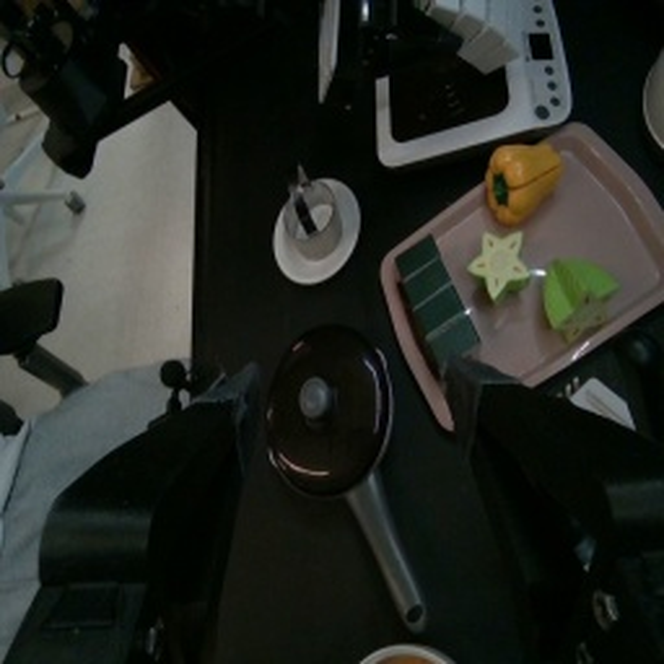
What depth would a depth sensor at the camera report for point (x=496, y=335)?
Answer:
36.6 cm
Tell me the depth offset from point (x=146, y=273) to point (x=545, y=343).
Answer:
-95.9 cm
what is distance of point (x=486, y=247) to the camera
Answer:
37.7 cm
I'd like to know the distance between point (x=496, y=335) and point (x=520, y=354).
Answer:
2.3 cm
